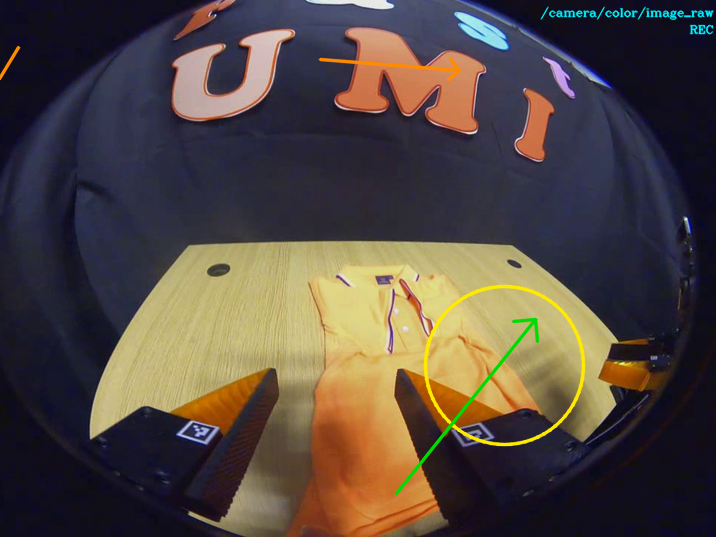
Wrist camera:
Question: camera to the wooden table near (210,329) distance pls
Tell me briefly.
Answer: 12.8 inches from the camera.

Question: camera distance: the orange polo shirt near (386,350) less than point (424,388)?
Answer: No.

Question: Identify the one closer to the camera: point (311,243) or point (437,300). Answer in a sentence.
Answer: Point (437,300) is closer to the camera.

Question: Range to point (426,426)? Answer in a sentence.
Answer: It's roughly 3.2 inches from the lens.

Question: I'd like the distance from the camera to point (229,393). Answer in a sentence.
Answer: I'd estimate 3.8 inches.

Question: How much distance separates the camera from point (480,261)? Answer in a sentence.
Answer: It's 25.6 inches away.

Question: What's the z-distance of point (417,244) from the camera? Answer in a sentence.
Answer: Point (417,244) sits about 27.5 inches away.

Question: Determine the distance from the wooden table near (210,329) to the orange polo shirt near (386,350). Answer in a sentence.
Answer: I get 11.2 inches.

